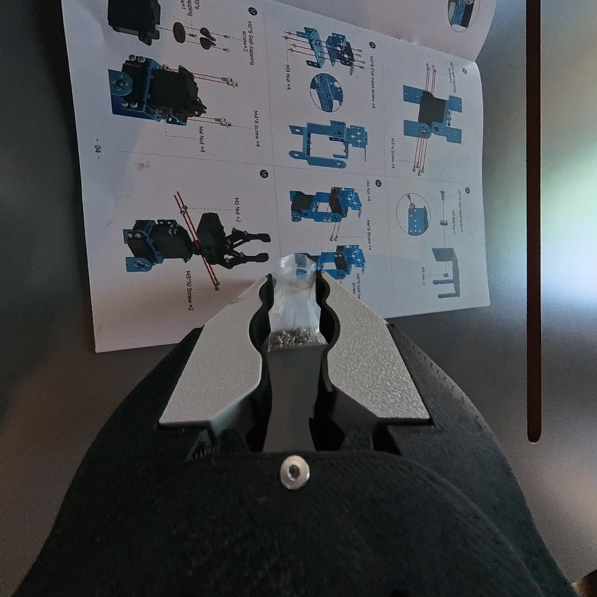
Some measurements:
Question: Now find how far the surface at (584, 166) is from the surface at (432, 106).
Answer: Around 209 millimeters.

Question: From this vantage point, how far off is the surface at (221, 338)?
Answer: Close to 89 millimeters.

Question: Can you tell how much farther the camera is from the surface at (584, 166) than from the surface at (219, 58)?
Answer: 119 millimeters more distance.

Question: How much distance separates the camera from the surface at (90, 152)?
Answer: It's roughly 129 millimeters from the lens.

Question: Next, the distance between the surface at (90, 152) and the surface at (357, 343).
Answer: About 162 millimeters.

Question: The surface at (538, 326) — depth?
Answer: Looks like 243 millimeters.

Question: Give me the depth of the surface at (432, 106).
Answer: The depth is 199 millimeters.

